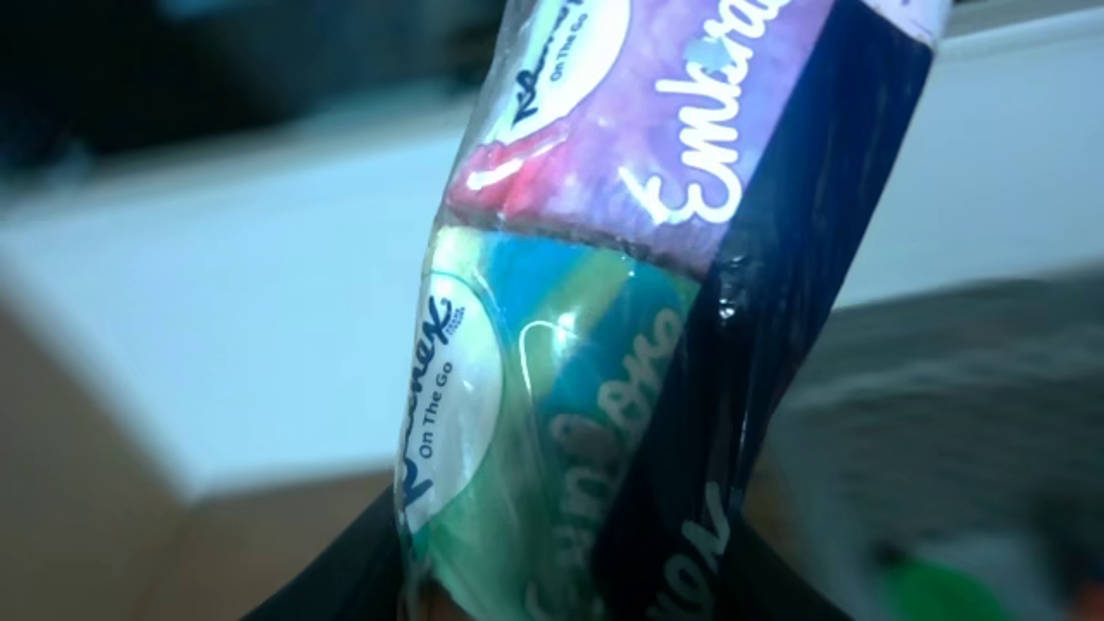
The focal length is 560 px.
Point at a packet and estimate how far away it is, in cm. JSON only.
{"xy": [687, 128], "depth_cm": 7.8}
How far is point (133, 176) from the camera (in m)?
0.483
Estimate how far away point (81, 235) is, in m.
0.483
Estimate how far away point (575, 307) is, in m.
0.076
